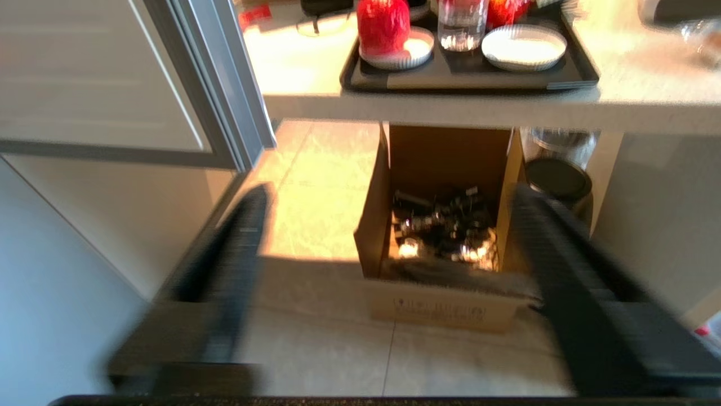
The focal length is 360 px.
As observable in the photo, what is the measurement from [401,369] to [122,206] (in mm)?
912

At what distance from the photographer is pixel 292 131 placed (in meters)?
1.993

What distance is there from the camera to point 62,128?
1.492 feet

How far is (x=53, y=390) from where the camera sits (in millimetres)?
802

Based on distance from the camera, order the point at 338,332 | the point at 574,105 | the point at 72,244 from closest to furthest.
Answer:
1. the point at 574,105
2. the point at 72,244
3. the point at 338,332

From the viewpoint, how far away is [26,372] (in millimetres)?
750

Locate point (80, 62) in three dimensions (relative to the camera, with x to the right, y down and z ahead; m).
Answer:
(-0.288, -0.144, 0.376)

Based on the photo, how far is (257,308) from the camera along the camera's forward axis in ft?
4.074

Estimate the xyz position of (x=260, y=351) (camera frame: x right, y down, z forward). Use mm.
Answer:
(-312, 459, 1134)

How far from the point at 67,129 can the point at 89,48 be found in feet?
0.478

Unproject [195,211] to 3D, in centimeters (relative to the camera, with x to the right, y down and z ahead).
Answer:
(-60.5, 3.3, 133.6)

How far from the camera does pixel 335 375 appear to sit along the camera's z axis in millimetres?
1057

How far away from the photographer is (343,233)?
1441mm

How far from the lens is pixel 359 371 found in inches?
41.75

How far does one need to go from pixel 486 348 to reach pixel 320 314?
0.521 metres

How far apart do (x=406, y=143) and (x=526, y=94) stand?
2.738 feet

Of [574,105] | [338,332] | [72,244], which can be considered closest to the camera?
[574,105]

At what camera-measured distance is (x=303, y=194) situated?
63.78 inches

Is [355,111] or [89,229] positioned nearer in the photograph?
[355,111]

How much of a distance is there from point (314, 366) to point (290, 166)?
98.1 cm

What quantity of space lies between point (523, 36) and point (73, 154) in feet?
2.108

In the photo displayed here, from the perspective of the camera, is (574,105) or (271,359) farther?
(271,359)

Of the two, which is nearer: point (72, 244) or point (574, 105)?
point (574, 105)
